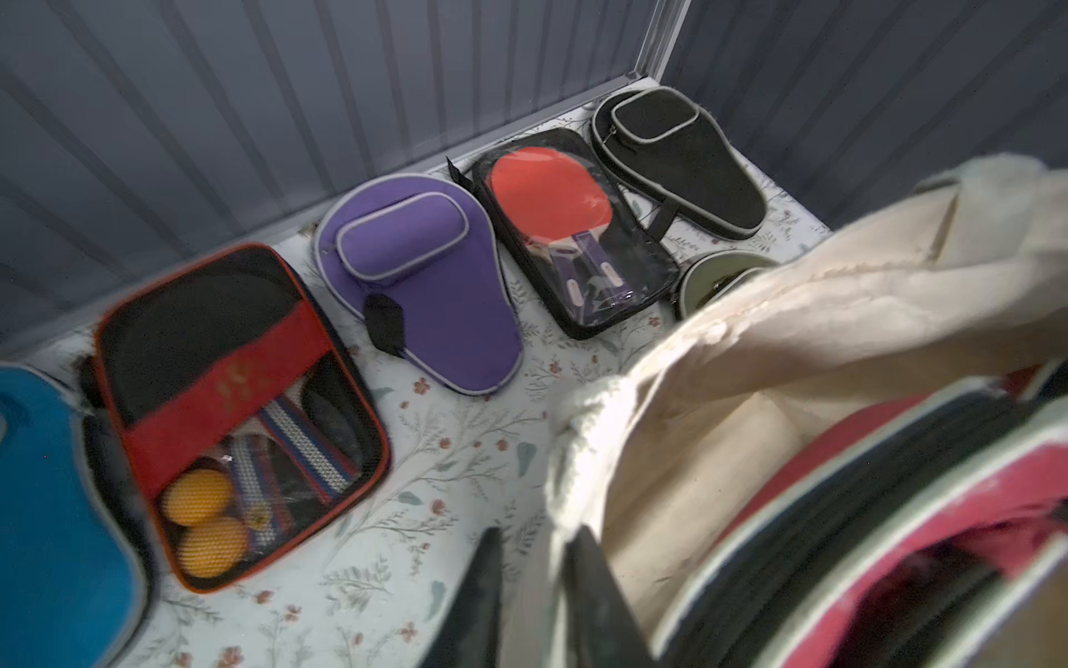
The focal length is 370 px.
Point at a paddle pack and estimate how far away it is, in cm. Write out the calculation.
Position in the image: (231, 391)
Opposite edges: (172, 276), (300, 541)
Size in pixels = sqrt((300 - 172)^2 + (541 - 276)^2) = 294 px
True size: about 26.7 cm
Distance = focal length * true size / size in pixels = 370 * 26.7 / 294 = 33.6 cm
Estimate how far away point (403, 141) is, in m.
0.484
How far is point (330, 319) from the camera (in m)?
0.399
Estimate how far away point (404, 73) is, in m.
0.422
